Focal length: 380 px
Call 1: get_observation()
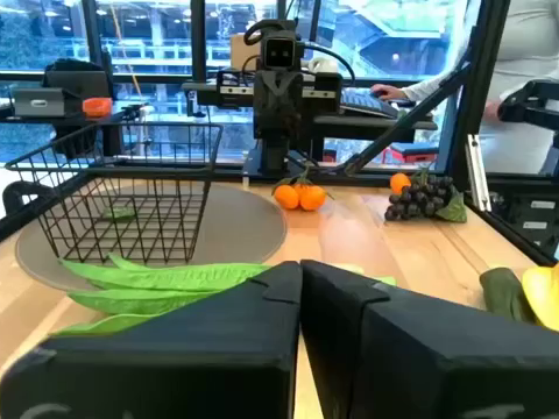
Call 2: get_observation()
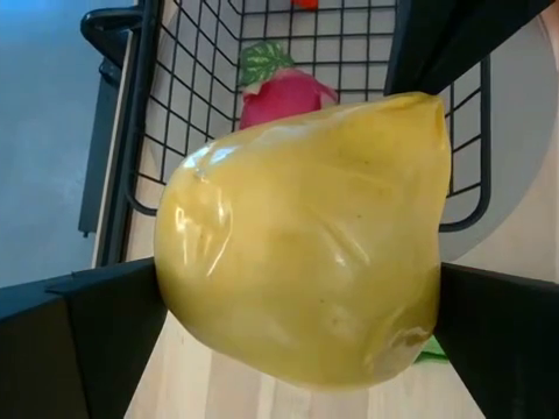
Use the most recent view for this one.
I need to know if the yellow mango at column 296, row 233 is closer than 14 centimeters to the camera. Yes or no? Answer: Yes.
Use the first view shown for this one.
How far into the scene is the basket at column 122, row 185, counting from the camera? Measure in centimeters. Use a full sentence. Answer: From the look of it, the basket at column 122, row 185 is 72.5 centimeters from the camera.
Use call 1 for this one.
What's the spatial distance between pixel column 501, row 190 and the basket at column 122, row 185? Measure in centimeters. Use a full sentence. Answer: The straight-line distance between pixel column 501, row 190 and the basket at column 122, row 185 is 74.0 centimeters.
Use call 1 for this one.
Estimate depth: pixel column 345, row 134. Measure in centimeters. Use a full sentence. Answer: Pixel column 345, row 134 appears at a camera distance of 101.9 centimeters.
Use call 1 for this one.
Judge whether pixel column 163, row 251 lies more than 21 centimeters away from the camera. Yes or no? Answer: Yes.
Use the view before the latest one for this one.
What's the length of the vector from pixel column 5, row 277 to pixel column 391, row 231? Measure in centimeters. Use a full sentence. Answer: Pixel column 391, row 231 lies at a distance from pixel column 5, row 277 of about 51.6 centimeters.
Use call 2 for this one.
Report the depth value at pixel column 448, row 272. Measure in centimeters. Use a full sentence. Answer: The z-distance from the camera to pixel column 448, row 272 is 9.2 centimeters.
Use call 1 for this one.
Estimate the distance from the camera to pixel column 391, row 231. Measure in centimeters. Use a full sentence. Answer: The distance between the lens and pixel column 391, row 231 is 58.1 centimeters.
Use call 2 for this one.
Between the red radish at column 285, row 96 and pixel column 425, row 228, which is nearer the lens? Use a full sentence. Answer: Between the red radish at column 285, row 96 and pixel column 425, row 228, the nearer to the camera turns out to be pixel column 425, row 228.
